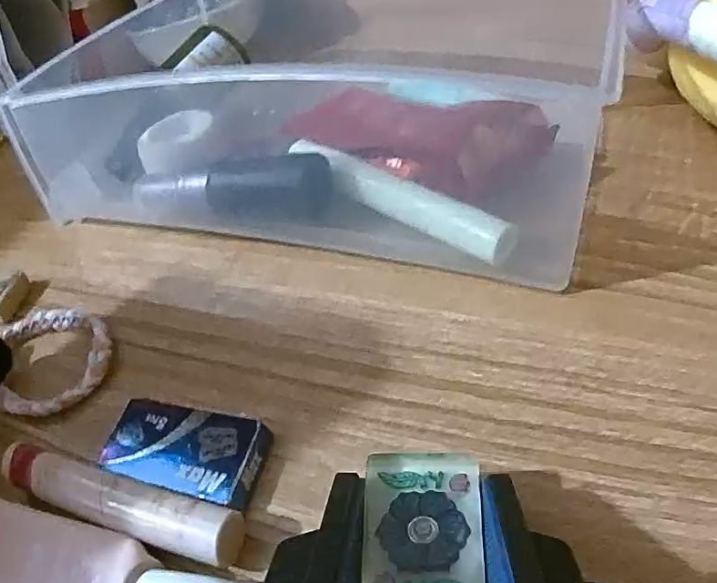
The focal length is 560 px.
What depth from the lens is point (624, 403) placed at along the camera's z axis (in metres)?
0.143

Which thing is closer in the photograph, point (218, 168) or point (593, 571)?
point (593, 571)

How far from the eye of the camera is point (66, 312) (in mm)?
208

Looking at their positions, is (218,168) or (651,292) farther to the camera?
(218,168)

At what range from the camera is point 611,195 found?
0.701ft

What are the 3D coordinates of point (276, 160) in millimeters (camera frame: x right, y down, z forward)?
(-28, -45, 187)

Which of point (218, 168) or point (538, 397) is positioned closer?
point (538, 397)

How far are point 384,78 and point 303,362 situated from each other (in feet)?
0.287

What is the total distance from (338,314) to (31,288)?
0.510 feet

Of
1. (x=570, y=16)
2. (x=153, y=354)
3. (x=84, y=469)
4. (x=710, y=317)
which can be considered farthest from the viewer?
(x=570, y=16)

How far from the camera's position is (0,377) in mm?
182

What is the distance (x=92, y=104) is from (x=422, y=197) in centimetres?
13.6

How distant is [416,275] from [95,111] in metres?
0.143

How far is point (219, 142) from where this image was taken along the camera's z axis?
19.0 cm

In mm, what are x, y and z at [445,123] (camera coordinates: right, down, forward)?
(23, -47, 150)

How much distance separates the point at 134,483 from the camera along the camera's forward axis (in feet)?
0.442

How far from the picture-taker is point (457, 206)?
0.171 m

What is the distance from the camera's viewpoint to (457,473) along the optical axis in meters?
0.111

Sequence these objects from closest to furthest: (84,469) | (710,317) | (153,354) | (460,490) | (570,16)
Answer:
(460,490) → (84,469) → (710,317) → (153,354) → (570,16)

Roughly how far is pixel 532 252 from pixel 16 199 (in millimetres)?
311

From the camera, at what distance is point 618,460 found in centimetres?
13.1

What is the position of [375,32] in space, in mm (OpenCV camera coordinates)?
(7, -148, 296)

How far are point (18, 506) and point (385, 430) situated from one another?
110 millimetres
